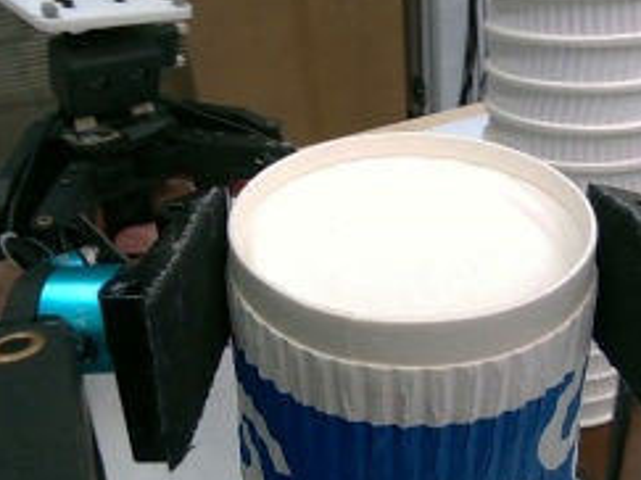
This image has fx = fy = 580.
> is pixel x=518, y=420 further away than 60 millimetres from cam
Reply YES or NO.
YES.
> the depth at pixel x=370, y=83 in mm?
2016 millimetres.
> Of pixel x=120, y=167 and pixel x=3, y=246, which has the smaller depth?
Pixel x=3, y=246.
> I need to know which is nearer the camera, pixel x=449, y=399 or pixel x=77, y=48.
Pixel x=449, y=399.
